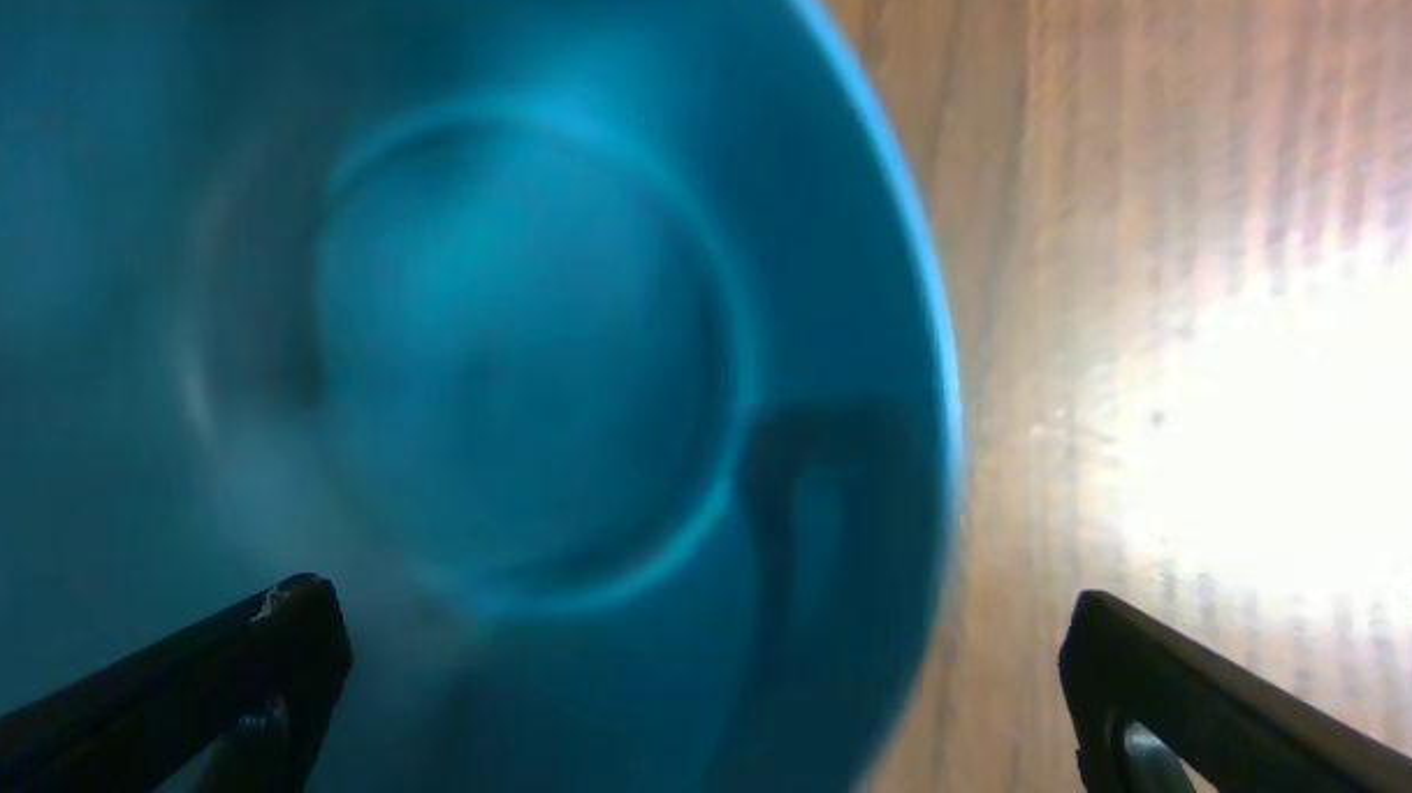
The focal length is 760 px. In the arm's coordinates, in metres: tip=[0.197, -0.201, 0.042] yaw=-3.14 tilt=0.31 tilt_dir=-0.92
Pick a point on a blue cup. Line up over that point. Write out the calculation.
Blue cup: pixel (455, 309)
Going straight down, the gripper lands at: (745, 509)
Error right in the image ≈ -0.060 m
Error up in the image ≈ 0.036 m
Image right, in the arm's axes = (cos(yaw), sin(yaw)) = (cos(-3.14), sin(-3.14)) = (-1.000, -0.002)
Image up, in the arm's axes = (-sin(yaw), cos(yaw)) = (0.002, -1.000)
Move = error right · image right + error up · image up = -0.060 · (-1.000, -0.002) + 0.036 · (0.002, -1.000) = (0.060, -0.036) m
Goal = tip + move = (0.197, -0.201) + (0.060, -0.036) = (0.257, -0.237) m
Distance to move = √(0.060² + (-0.036)²) = 0.070 m
Lined up before the move (within 0.02 m)? 0.070 ≥ 0.02, so no
